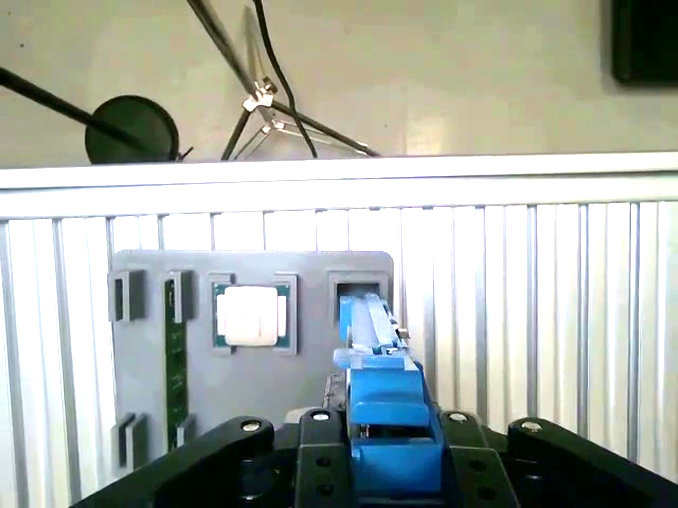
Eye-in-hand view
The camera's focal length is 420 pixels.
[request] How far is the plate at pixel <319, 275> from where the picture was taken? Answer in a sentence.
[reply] I'd say 30.6 cm.
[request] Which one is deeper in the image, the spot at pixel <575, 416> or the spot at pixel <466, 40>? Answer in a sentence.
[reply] The spot at pixel <466, 40> lies farther out.
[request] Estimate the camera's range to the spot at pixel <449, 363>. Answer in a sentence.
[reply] It's roughly 31.9 cm from the lens.
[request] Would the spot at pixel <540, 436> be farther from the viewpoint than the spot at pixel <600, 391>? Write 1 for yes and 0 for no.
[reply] 0
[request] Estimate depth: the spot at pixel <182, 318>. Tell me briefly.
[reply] Depth: 29.0 cm.
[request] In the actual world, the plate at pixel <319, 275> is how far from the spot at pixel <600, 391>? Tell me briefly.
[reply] Roughly 23.6 cm.
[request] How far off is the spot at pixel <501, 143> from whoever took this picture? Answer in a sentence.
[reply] The depth is 111.9 cm.
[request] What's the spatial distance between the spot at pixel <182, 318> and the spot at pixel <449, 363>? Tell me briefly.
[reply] Close to 19.8 cm.
